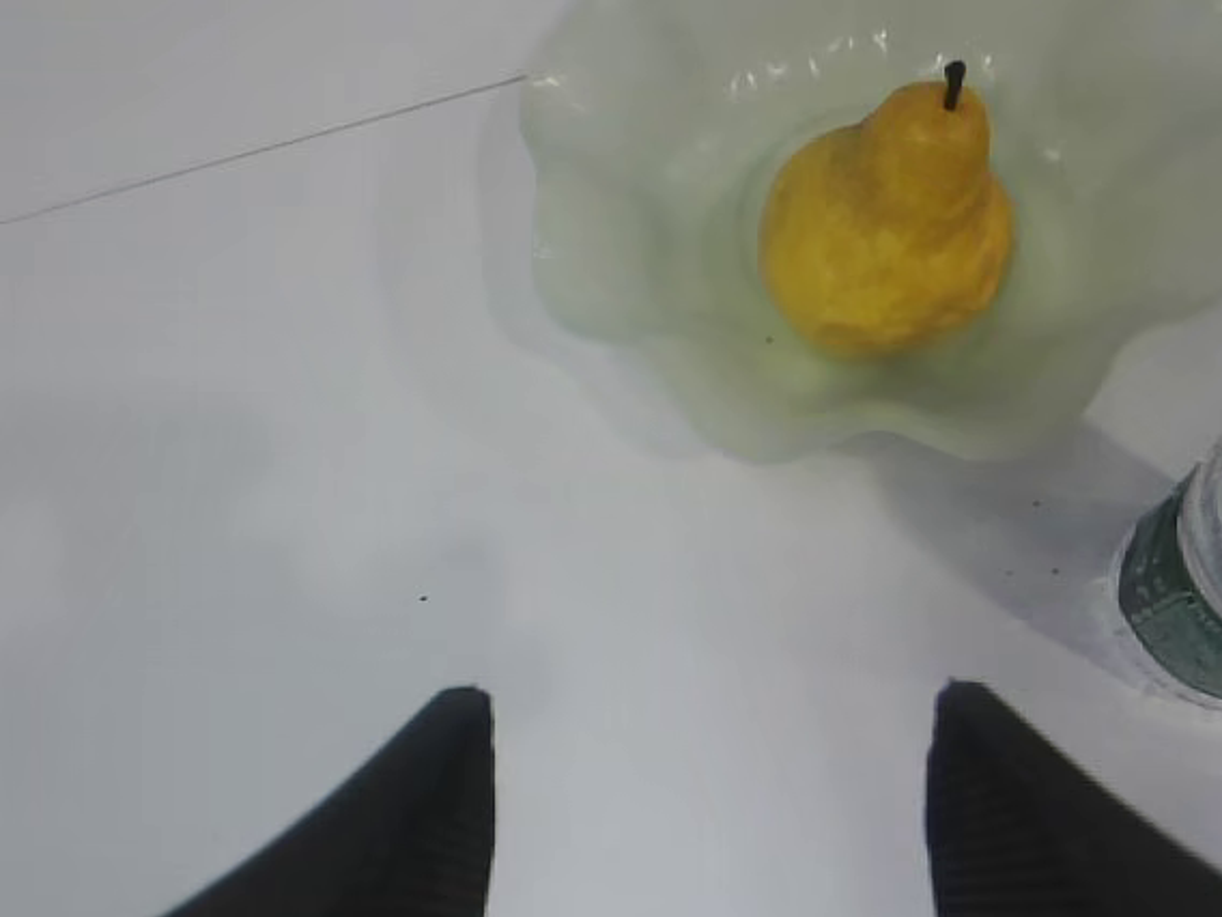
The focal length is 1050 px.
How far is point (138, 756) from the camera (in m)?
0.336
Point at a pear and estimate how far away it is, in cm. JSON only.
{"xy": [887, 218], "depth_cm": 28.7}
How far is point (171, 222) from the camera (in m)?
0.403
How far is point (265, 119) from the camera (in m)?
0.414
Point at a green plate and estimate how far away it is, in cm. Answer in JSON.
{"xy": [627, 257], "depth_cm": 34.3}
